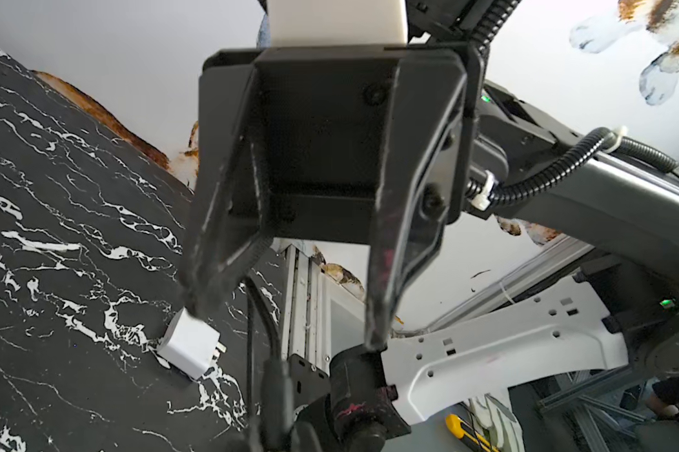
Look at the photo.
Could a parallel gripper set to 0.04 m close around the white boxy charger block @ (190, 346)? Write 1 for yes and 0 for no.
0
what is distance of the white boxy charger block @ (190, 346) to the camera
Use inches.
Roughly 17.7 in from the viewpoint.
